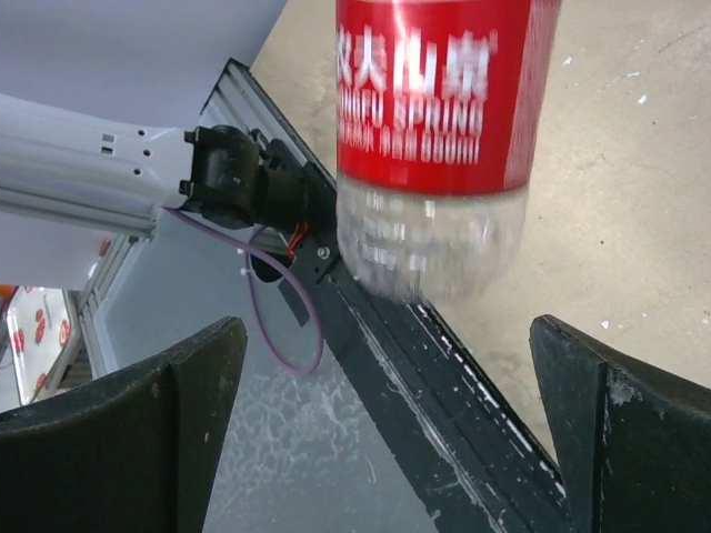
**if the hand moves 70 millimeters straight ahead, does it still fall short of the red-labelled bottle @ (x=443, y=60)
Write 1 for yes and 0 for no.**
0

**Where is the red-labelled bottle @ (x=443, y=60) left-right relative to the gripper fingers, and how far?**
Right by 1.4 centimeters.

